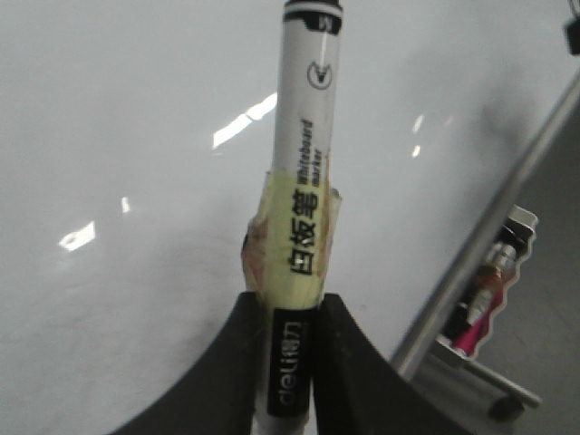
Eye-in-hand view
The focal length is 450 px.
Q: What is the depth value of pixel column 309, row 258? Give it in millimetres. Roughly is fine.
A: 108 millimeters
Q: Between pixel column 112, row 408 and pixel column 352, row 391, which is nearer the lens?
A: pixel column 352, row 391
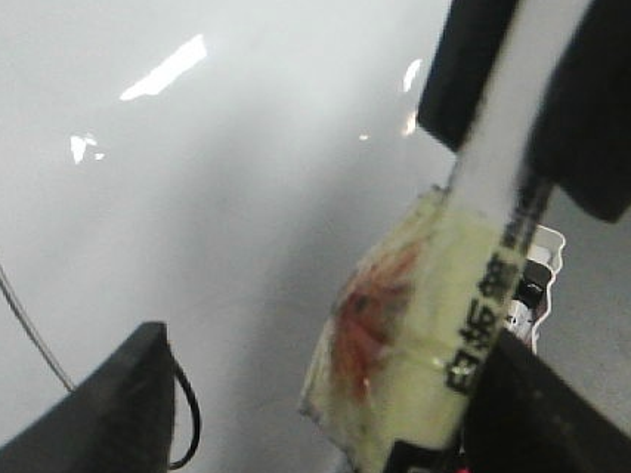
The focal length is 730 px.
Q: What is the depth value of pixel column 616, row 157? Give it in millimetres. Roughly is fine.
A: 107 millimeters
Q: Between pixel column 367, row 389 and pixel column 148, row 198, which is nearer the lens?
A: pixel column 367, row 389
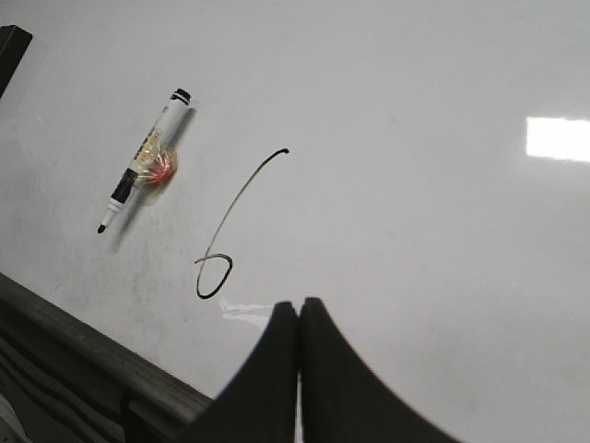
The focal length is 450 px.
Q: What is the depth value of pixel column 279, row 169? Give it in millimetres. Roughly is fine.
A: 342 millimeters
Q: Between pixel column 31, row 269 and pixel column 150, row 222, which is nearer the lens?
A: pixel column 150, row 222
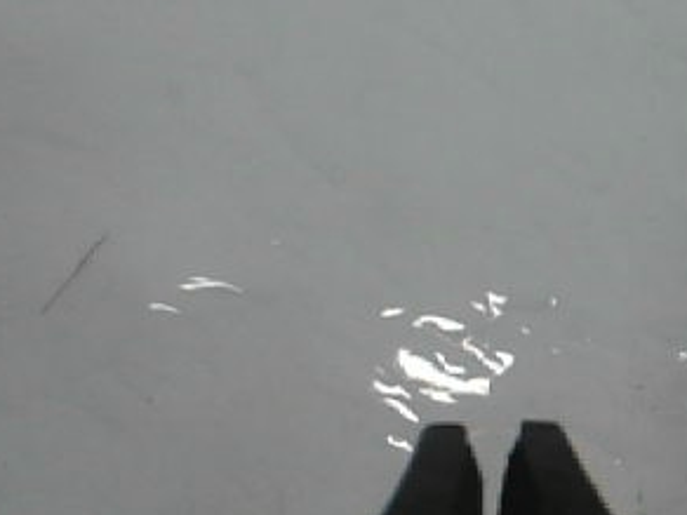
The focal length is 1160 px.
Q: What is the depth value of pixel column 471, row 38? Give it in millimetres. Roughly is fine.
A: 234 millimeters
